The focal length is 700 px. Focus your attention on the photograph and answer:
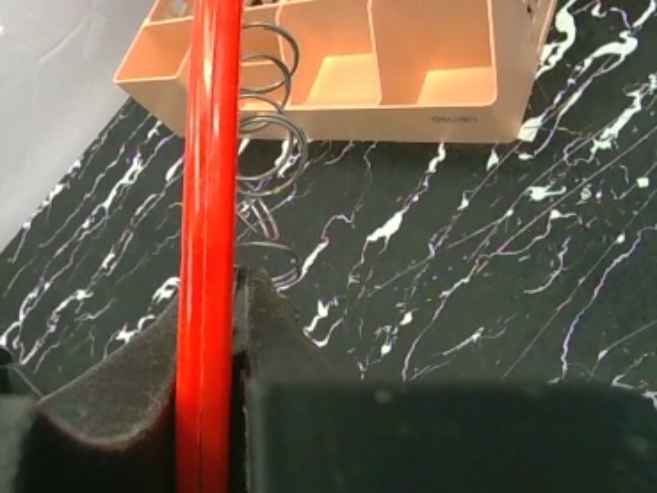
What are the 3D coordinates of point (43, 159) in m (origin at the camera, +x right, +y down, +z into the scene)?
(-0.310, -0.094, 0.733)

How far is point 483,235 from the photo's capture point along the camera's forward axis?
1.436 ft

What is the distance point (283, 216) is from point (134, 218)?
0.17 metres

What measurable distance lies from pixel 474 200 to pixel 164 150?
1.058ft

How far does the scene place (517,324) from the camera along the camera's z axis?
15.84 inches

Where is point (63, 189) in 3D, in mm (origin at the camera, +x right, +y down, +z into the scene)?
(-279, -59, 713)

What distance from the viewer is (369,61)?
52.6 centimetres

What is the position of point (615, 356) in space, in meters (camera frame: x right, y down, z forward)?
(0.143, 0.055, 0.369)

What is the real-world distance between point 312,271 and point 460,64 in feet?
0.59

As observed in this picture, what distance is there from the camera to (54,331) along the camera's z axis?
61.1cm

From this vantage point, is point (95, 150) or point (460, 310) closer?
point (460, 310)

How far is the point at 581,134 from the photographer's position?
17.17 inches

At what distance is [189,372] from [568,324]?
33.5 cm

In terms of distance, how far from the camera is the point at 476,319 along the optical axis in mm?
416

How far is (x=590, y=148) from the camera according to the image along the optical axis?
42.9 centimetres

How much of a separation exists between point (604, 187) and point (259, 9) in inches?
10.67

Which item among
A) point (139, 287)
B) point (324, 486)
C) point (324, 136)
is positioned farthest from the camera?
point (139, 287)

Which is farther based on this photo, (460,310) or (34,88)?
(34,88)

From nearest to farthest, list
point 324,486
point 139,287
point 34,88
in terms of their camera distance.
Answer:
point 324,486 < point 139,287 < point 34,88

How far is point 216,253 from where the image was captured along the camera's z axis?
91 millimetres

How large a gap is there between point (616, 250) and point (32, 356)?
1.575 ft

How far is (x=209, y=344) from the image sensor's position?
0.288ft

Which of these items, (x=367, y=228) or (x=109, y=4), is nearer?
(x=367, y=228)
